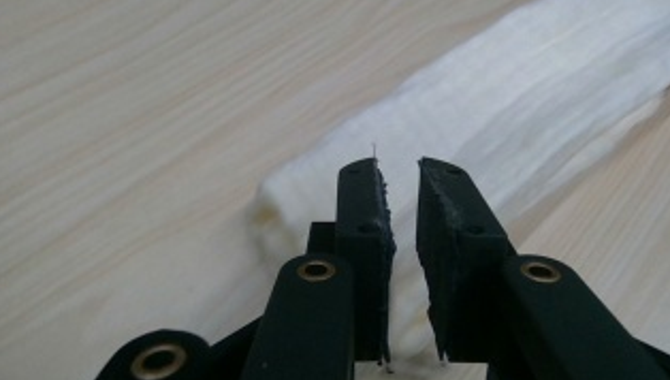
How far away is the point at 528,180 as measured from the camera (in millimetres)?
176

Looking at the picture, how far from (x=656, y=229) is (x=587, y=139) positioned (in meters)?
0.043

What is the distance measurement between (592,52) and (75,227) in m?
0.229

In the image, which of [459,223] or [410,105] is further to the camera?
[410,105]

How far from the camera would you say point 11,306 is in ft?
0.522

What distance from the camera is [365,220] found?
0.084 m

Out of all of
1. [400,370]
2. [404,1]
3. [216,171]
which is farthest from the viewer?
[404,1]

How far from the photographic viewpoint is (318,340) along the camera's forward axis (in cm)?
6.0

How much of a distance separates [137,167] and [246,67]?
0.067 m

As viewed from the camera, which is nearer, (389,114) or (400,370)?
(400,370)

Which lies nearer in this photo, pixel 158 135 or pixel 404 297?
pixel 404 297

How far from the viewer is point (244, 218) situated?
173 mm

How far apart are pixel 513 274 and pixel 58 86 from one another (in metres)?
0.214

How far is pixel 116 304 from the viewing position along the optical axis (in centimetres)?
15.8

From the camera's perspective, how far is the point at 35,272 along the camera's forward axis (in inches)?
6.49

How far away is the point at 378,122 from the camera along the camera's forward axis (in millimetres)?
190

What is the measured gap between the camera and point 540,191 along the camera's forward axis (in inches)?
6.88

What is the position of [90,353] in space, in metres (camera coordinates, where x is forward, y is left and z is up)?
(0.150, 0.076, -0.051)

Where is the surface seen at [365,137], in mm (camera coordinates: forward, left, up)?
(187, -13, 21)

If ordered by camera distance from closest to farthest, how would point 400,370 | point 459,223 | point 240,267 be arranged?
point 459,223 < point 400,370 < point 240,267

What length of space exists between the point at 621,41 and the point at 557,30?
0.030 meters

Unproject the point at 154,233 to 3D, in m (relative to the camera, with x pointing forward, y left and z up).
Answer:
(0.171, 0.065, -0.016)

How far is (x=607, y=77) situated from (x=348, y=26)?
0.122 meters
